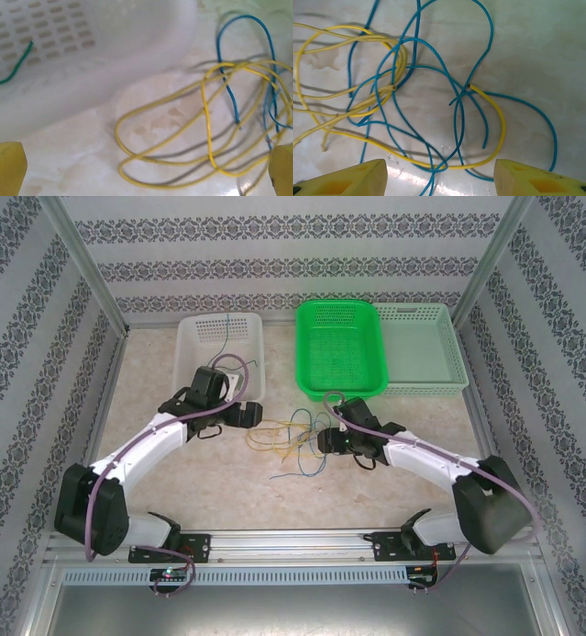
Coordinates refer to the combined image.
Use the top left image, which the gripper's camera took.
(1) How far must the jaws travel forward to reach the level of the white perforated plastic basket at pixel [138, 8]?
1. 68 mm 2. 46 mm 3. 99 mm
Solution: 3.
